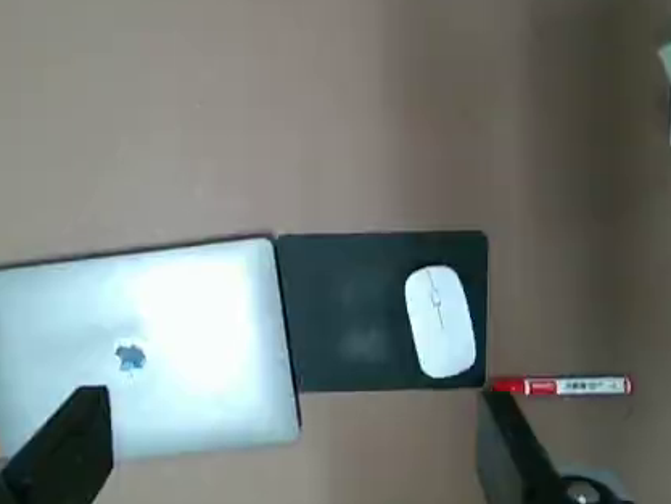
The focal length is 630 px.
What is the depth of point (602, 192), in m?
0.614
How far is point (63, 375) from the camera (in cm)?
62.0
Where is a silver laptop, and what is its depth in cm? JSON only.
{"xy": [177, 329], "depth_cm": 61.6}
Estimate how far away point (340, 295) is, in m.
0.620
